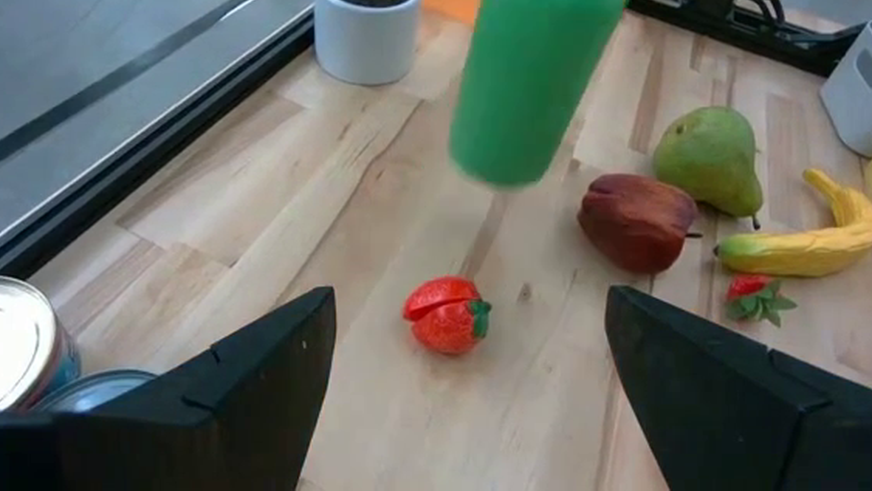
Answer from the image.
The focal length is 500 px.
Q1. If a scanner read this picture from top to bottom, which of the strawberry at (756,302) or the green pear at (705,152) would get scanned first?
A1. the green pear

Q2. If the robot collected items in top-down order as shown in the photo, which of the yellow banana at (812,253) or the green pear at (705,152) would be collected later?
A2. the yellow banana

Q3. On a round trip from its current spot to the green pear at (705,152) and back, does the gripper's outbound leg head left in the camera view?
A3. no

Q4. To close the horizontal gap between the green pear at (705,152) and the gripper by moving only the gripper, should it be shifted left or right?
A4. right

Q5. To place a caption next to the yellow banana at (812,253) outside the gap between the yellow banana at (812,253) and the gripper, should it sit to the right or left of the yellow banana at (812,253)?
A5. right

